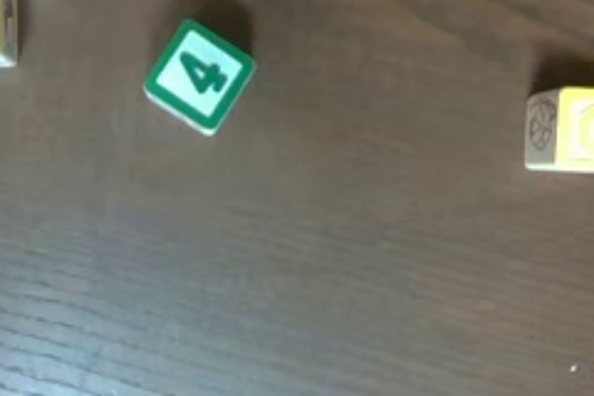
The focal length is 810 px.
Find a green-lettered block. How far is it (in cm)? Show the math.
Pixel: (199, 77)
Edge pixels: (175, 116), (223, 40)
Apparent size = sqrt((223 - 175)**2 + (116 - 40)**2) = 90 px
Actual size ~ 3.1 cm
Distance from the camera = focal length * actual size / apparent size = 810 * 3.1 / 90 = 27.9 cm
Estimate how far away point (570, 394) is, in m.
0.326
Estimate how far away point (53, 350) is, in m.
0.309
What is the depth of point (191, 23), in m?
0.281
